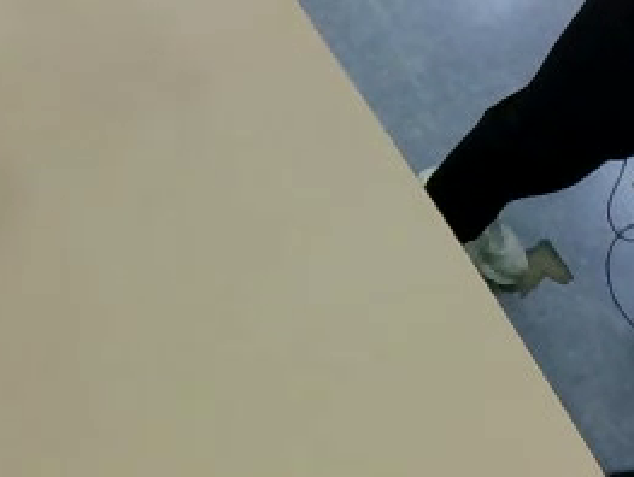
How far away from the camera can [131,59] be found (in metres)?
0.746

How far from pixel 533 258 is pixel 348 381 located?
1283 millimetres

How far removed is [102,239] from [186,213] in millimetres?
73

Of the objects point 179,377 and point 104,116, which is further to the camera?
point 104,116

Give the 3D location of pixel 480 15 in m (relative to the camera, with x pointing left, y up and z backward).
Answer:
(-0.419, 0.575, -2.175)

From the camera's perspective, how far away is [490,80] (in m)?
2.090

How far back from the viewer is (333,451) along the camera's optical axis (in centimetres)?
65.6

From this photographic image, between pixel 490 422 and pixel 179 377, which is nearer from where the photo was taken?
pixel 179 377

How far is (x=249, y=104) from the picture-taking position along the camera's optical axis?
2.505ft

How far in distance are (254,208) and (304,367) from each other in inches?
5.49

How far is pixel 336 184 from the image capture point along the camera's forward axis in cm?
75.7

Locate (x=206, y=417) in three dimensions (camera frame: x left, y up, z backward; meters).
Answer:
(0.082, -0.133, -0.636)

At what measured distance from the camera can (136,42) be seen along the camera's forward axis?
755 millimetres

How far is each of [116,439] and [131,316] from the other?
3.77 inches

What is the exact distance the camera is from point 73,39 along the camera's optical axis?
2.415 ft

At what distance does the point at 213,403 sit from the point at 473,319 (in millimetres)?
243

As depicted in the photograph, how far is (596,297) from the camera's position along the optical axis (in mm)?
1929

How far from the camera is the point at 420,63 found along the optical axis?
203.5cm

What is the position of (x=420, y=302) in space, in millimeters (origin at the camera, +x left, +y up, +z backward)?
(-88, -53, -735)

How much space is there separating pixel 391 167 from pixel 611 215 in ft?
4.652
